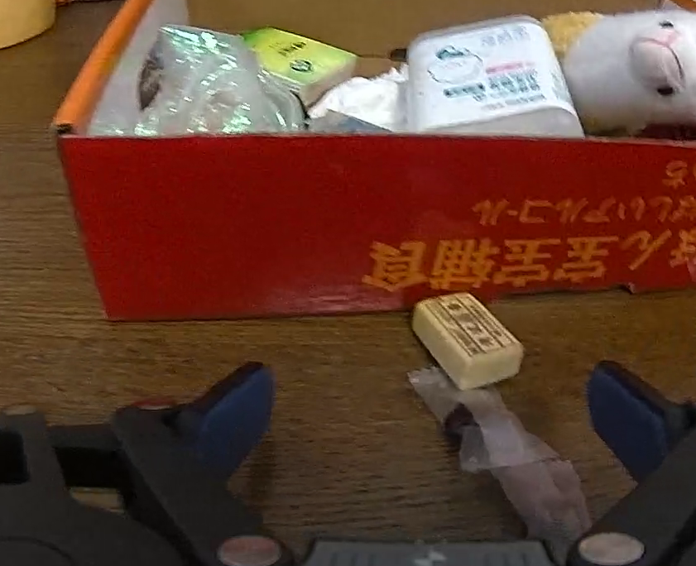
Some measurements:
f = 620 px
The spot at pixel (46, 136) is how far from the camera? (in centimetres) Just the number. 29
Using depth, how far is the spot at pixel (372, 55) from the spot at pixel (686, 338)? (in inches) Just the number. 10
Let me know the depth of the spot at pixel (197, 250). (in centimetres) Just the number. 18
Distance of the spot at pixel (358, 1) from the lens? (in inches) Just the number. 14
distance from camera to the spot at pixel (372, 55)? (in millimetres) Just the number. 374
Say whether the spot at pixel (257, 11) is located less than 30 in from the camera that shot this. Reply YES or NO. YES
